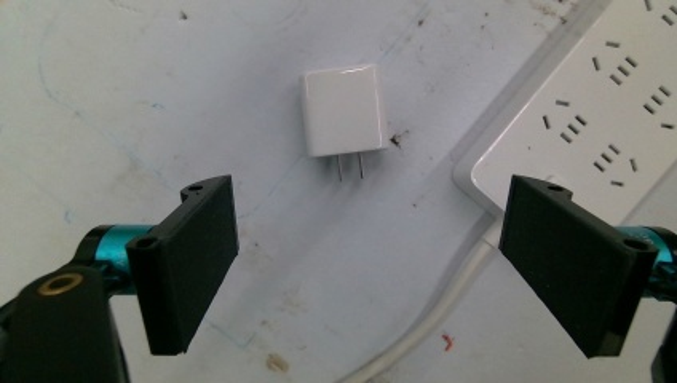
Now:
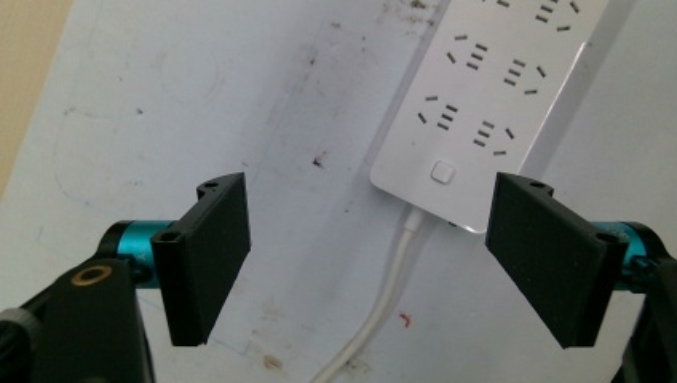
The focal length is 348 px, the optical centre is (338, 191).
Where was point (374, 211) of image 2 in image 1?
[446, 213]
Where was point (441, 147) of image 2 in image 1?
[558, 161]
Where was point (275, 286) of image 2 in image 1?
[305, 274]
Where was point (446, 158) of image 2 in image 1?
[560, 175]
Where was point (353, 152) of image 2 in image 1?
[440, 140]
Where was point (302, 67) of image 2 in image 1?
[407, 24]
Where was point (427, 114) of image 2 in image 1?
[553, 119]
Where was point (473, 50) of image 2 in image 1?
[621, 62]
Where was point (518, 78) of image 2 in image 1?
[658, 108]
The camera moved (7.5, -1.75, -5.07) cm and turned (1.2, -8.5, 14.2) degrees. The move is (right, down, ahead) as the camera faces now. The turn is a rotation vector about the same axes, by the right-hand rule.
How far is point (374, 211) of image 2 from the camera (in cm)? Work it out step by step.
Match in image 1: (446, 213)
Lens distortion: small
Without the rotation = (446, 213) rotated by (-1.2, 8.5, -14.2) degrees = (509, 186)
Shift in x = 509 - 374 = 135 px
Pixels from centre = 509 - 338 = 171 px
Depth = (focal length · move right - pixels from centre · move ahead) / shift = (348 · 7.5 - 171 · (-5.07)) / 135 = (2610 - (-866.97)) / 135 = 3476.97 / 135 = 25.8 cm
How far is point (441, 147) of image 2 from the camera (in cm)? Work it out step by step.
Match in image 1: (558, 161)
Lens distortion: small
Without the rotation = (558, 161) rotated by (-1.2, 8.5, -14.2) degrees = (621, 100)
Shift in x = 621 - 441 = 180 px
Pixels from centre = 621 - 338 = 283 px
Depth = (focal length · move right - pixels from centre · move ahead) / shift = (348 · 7.5 - 283 · (-5.07)) / 180 = (2610 - (-1434.81)) / 180 = 4044.81 / 180 = 22.5 cm
